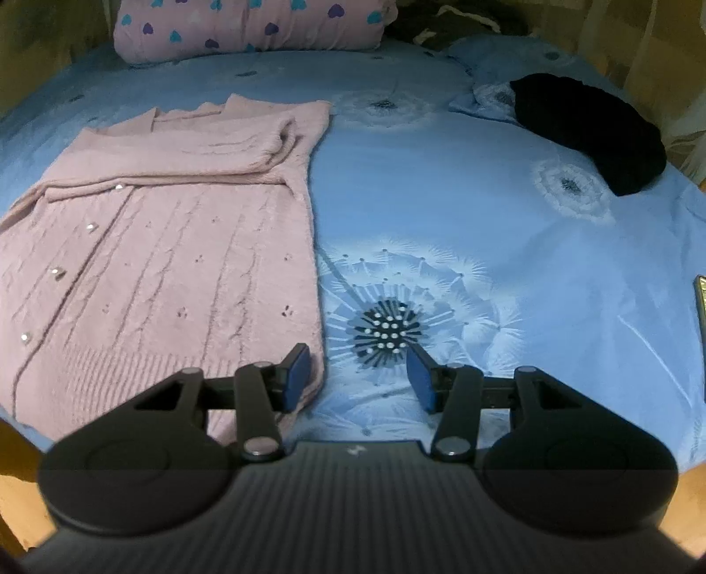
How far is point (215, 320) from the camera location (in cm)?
19.3

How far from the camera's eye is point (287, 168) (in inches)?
11.83

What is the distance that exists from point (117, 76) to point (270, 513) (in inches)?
50.24

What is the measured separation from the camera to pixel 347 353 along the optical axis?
0.19 m

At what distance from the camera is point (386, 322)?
211mm

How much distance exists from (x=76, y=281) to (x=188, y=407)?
0.24 metres

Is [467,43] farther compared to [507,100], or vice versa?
[467,43]

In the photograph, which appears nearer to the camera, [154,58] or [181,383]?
[181,383]

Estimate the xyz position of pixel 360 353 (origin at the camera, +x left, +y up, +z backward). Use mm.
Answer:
(-2, -49, -193)

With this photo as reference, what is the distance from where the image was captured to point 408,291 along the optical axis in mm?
233

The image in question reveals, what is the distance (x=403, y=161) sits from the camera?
0.36 m

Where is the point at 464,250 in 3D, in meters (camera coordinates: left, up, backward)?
(-0.090, 0.017, -0.267)

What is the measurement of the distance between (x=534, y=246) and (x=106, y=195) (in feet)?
1.49

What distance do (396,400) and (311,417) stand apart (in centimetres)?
4.8

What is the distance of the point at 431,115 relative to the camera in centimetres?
46.6

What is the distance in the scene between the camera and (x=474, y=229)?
288 mm

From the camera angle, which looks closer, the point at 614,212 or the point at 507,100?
the point at 614,212

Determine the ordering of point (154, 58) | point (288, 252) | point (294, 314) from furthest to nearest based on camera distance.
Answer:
point (154, 58)
point (288, 252)
point (294, 314)

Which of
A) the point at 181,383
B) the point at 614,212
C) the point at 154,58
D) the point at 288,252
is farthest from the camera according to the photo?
the point at 154,58

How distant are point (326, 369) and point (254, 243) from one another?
119 mm

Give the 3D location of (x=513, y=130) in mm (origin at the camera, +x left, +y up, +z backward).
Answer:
(-256, 231, -462)

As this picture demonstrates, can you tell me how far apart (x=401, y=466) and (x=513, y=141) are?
502 mm

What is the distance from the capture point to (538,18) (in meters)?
0.77
